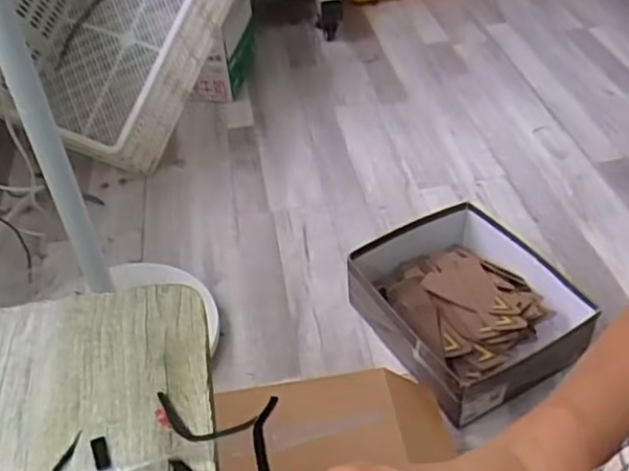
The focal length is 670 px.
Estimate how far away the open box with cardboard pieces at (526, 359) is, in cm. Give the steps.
Edge pixels: (404, 224), (540, 382)
True size ≈ 35.1 cm
Apparent size = √((540 − 404)² + (382 − 224)²) = 208 px
Depth = focal length × true size ÷ apparent size = 670 × 35.1 ÷ 208 = 113.1 cm
